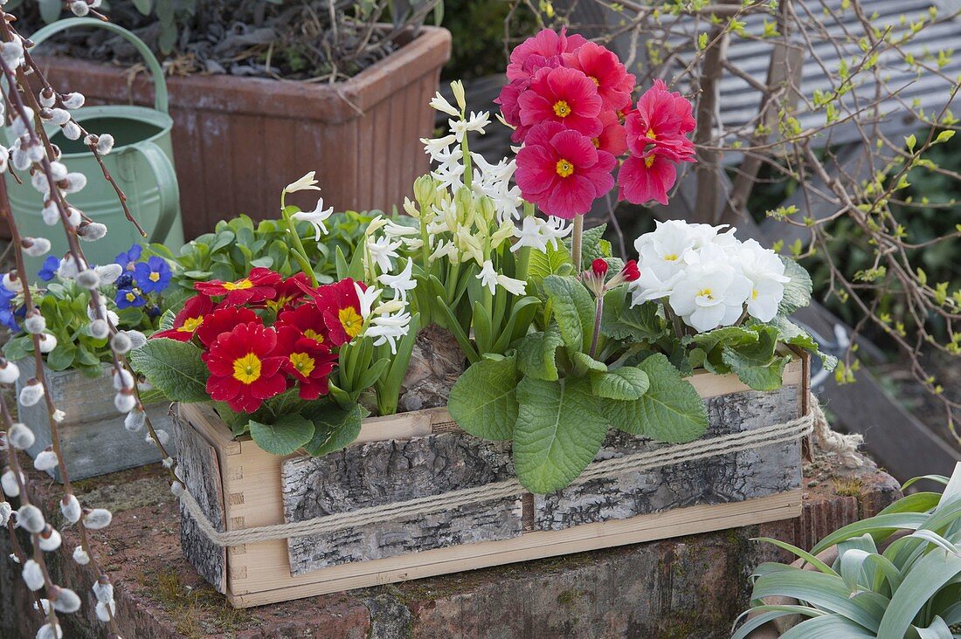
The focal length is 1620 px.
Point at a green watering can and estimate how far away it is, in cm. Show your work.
Location: (123, 164)
Endpoints: (98, 263), (131, 34)
Size in pixels = √((131 - 98)² + (263 - 34)²) = 231 px
Physical size ≈ 18.5 cm
Distance = focal length × physical size / size in pixels = 1620 × 18.5 / 231 = 129.7 cm
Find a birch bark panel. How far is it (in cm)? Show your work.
Location: (686, 475)
Endpoints: (535, 521), (798, 413)
Size in pixels = √((798 - 535)² + (521 - 413)²) = 284 px
Physical size ≈ 17.6 cm
Distance = focal length × physical size / size in pixels = 1620 × 17.6 / 284 = 100.4 cm
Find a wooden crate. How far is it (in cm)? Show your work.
Location: (468, 532)
Endpoints: (184, 523), (799, 465)
Size in pixels = √((799 - 184)² + (523 - 465)²) = 618 px
Physical size ≈ 36.9 cm
Distance = focal length × physical size / size in pixels = 1620 × 36.9 / 618 = 96.7 cm
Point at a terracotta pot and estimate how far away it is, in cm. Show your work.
Location: (286, 131)
Endpoints: (58, 87), (432, 127)
Size in pixels = √((432 - 58)² + (127 - 87)²) = 376 px
Physical size ≈ 34.7 cm
Distance = focal length × physical size / size in pixels = 1620 × 34.7 / 376 = 149.5 cm
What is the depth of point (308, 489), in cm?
92.7
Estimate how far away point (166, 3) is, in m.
1.493
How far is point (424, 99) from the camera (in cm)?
160.1
